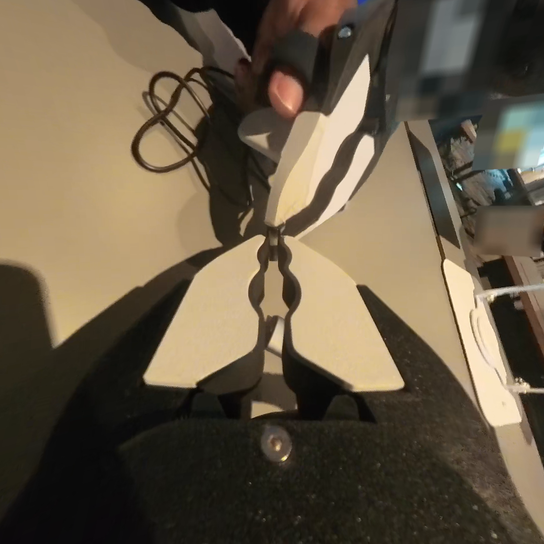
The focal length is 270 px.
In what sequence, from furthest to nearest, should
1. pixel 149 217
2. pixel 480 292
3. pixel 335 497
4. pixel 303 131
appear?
pixel 480 292 > pixel 149 217 > pixel 303 131 > pixel 335 497

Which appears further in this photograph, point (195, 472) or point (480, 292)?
point (480, 292)

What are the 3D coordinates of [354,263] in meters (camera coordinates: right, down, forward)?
(0.082, -0.010, 0.263)

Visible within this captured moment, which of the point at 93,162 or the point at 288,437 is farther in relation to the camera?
the point at 93,162

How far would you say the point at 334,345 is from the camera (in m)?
0.072

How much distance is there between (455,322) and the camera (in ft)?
1.237

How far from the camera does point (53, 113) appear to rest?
131mm

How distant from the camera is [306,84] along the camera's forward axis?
0.407 ft

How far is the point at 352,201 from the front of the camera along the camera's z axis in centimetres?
29.7

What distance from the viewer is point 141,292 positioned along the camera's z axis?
5.31 inches

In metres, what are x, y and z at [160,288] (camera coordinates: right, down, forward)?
(-0.058, 0.008, 0.141)

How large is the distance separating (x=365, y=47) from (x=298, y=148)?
56 millimetres

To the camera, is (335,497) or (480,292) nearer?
(335,497)

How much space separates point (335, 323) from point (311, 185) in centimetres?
7.6

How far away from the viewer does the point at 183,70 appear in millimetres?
194

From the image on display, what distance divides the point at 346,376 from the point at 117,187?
0.143 m

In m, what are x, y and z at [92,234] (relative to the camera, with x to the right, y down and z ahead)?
(-0.085, -0.018, 0.128)

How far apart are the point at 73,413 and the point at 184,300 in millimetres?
37

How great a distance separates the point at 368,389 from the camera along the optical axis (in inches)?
2.49

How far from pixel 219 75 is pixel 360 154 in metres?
0.150

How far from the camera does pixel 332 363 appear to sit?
0.223 feet

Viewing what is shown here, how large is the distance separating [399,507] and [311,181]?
0.117 meters

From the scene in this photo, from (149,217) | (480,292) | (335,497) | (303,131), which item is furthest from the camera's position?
(480,292)
